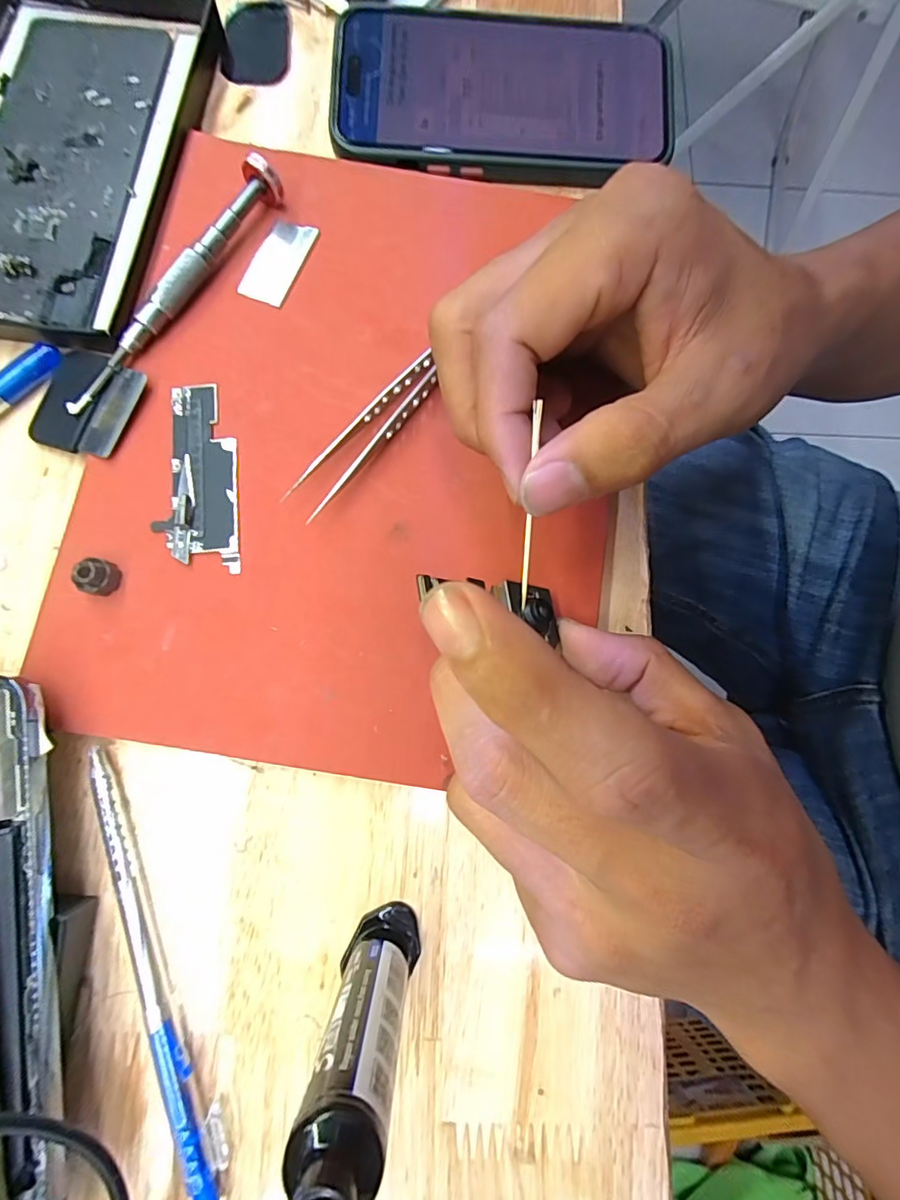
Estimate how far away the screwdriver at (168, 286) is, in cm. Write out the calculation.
Edge pixels: (264, 159), (77, 416)
Physical size across the line of sight ≈ 12.2 cm
Size in pixels = √((264 - 77)² + (416 - 159)²) = 318 px
Focal length ≈ 500 px
Distance from the camera = focal length × physical size / size in pixels = 500 × 12.2 / 318 = 19.2 cm
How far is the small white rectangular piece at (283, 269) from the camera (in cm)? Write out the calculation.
Edge pixels: (297, 224), (256, 301)
Physical size across the line of sight ≈ 3.6 cm
Size in pixels = √((297 - 256)² + (301 - 224)²) = 87 px
Distance from the camera = focal length × physical size / size in pixels = 500 × 3.6 / 87 = 20.7 cm
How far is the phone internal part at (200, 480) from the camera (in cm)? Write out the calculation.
Edge pixels: (184, 386), (188, 565)
Physical size across the line of sight ≈ 6.6 cm
Size in pixels = √((188 - 184)² + (565 - 386)²) = 179 px
Distance from the camera = focal length × physical size / size in pixels = 500 × 6.6 / 179 = 18.4 cm
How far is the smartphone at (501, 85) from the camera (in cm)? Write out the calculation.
Edge pixels: (330, 85), (674, 111)
Physical size across the line of sight ≈ 15.1 cm
Size in pixels = √((674 - 330)² + (111 - 85)²) = 345 px
Distance from the camera = focal length × physical size / size in pixels = 500 × 15.1 / 345 = 21.9 cm
